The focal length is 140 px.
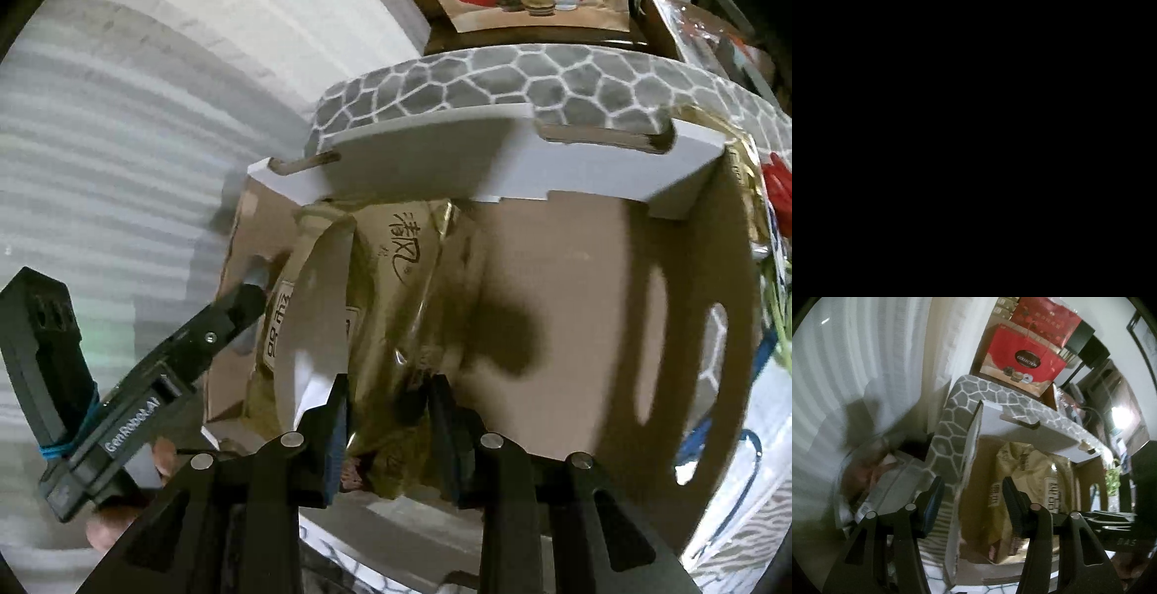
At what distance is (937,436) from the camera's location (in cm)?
18.5

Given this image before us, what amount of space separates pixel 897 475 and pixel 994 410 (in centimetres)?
40.3

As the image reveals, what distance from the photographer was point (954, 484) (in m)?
0.163

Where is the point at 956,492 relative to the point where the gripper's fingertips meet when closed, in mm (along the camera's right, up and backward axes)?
(-20, -20, -25)

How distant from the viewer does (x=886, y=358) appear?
0.182m

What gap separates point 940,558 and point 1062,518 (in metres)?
0.133

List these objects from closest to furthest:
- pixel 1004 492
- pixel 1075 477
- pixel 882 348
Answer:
1. pixel 1004 492
2. pixel 882 348
3. pixel 1075 477

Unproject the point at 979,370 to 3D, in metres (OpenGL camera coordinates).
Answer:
(0.024, 0.329, -0.565)

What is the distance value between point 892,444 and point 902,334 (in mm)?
350

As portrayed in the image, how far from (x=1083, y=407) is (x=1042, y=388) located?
426mm

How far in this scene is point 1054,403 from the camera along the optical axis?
1.892ft

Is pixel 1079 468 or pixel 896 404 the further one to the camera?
pixel 896 404

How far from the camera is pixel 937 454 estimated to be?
173mm

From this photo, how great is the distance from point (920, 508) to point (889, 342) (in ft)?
0.818

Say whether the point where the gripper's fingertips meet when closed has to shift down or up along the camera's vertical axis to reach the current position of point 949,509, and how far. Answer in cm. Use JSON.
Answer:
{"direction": "down", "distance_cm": 3.9}

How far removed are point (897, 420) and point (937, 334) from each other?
25.7cm

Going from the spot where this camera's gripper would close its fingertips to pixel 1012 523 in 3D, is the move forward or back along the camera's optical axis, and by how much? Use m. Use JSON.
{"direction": "back", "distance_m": 0.051}

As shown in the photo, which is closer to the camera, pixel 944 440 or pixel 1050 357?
pixel 944 440

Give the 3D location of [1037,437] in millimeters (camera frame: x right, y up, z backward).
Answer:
(87, 10, -179)

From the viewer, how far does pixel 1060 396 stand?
63.1 centimetres

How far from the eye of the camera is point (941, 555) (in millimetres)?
119

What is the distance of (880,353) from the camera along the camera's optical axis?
16.7 cm

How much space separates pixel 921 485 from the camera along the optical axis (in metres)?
0.152

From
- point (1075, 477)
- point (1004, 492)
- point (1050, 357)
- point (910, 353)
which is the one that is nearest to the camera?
point (1004, 492)

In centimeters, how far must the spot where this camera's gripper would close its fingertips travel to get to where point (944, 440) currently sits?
7.7

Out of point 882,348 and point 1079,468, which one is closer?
point 882,348

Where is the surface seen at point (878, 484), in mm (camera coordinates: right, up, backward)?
(-310, -127, -371)
